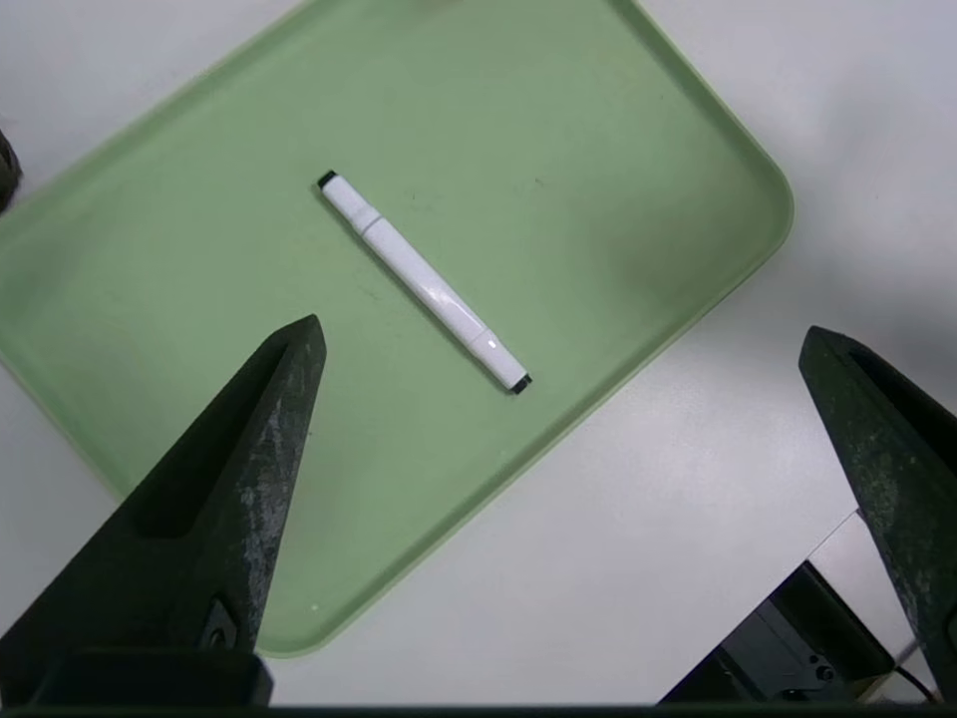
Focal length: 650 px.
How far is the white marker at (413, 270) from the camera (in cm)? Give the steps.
True size ≈ 15.1 cm
Edge pixels: (325, 175), (524, 389)
Apparent size = √((524 − 325)² + (389 − 175)²) = 292 px
Depth = focal length × true size ÷ apparent size = 650 × 15.1 ÷ 292 = 33.6 cm
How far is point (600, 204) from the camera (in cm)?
36.0
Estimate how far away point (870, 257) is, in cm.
37.5
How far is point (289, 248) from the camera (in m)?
0.34
